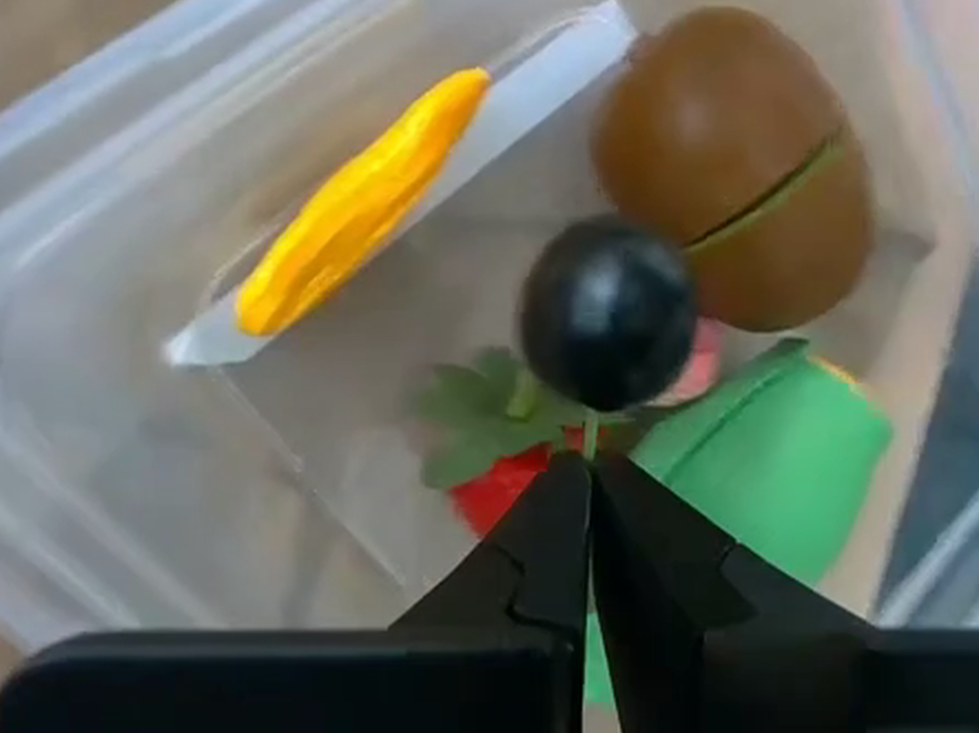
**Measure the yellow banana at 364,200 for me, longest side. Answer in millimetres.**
69

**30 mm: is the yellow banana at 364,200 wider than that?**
nope

